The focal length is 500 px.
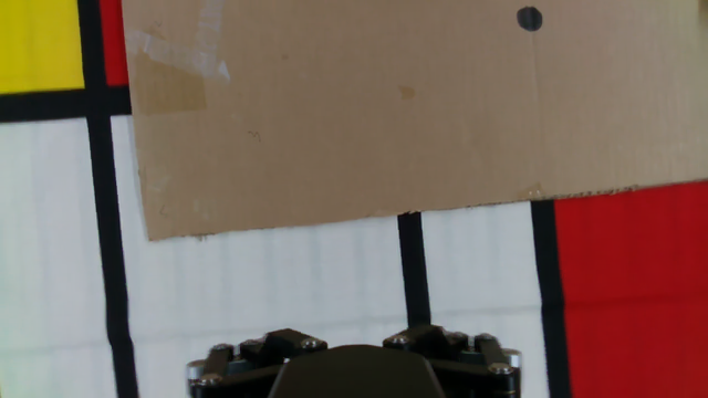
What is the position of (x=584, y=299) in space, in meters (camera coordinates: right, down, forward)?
(0.203, 0.083, 0.450)

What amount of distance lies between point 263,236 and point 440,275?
163mm

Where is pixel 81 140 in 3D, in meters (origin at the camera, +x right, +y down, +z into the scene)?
(-0.247, -0.058, 0.447)

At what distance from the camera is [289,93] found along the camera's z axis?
0.446 meters

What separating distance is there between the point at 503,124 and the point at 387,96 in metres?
0.107

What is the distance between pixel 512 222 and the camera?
44.9 centimetres

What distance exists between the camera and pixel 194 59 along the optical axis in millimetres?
445

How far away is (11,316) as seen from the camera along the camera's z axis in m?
0.450

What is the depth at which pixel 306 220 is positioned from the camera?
1.471 feet

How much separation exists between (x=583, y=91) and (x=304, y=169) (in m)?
0.258

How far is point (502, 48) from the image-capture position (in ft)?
1.458

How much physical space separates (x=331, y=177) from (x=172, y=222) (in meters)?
0.148

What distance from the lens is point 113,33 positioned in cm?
44.5

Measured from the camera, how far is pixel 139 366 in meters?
0.451

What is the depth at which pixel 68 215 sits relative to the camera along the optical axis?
44.9 cm

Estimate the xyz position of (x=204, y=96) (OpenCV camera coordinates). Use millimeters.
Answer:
(-137, -97, 446)

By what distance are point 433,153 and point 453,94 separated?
5.5cm

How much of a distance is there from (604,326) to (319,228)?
0.271m
